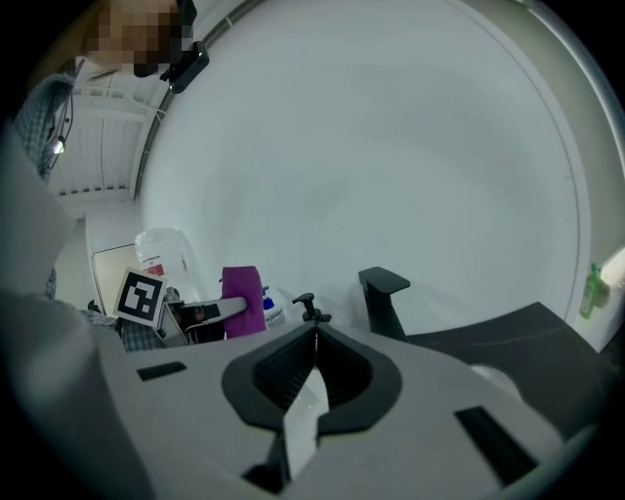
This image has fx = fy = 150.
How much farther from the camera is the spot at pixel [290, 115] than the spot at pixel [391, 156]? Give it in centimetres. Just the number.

5.9

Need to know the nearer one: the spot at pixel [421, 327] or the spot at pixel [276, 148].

spot at pixel [421, 327]

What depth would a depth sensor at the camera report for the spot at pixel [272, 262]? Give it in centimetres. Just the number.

38.9

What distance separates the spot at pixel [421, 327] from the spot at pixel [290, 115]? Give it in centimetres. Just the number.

58.1

